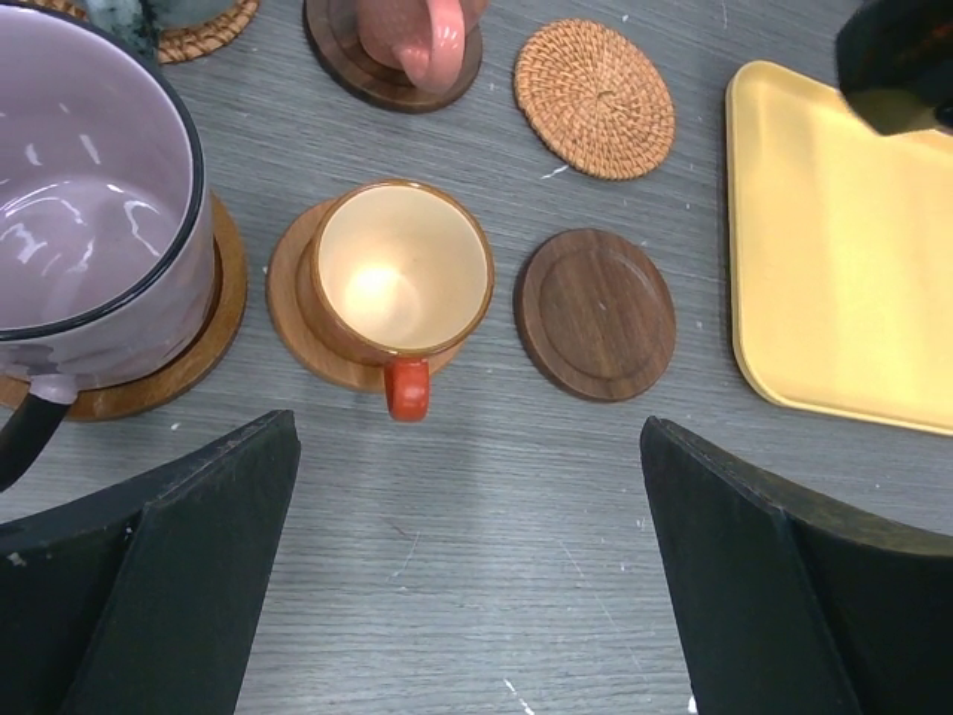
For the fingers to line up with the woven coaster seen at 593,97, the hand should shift 66 mm right.
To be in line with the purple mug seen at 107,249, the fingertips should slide 135 mm left.
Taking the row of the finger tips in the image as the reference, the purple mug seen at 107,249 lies above it.
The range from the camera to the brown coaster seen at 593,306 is 291 mm.
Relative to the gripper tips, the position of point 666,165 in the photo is higher.
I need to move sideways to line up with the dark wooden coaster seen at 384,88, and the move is 42 mm left.
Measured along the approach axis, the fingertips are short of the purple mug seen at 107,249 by 85 mm.
